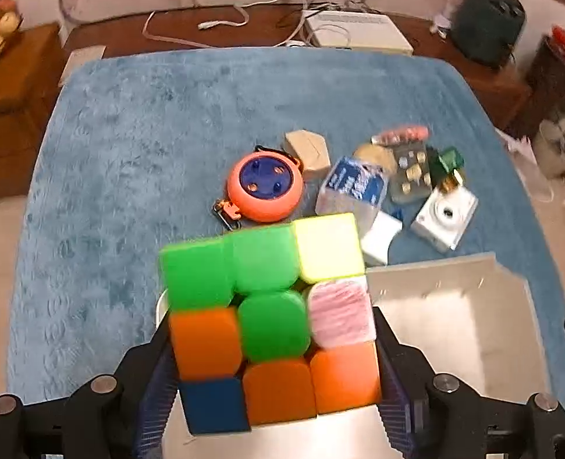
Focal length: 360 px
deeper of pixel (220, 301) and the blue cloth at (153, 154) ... blue cloth at (153, 154)
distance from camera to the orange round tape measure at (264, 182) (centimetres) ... 35.0
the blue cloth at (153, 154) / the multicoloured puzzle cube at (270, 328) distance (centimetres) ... 35.5
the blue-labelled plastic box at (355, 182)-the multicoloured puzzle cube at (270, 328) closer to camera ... multicoloured puzzle cube
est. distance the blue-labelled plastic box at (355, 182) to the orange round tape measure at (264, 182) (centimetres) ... 8.9
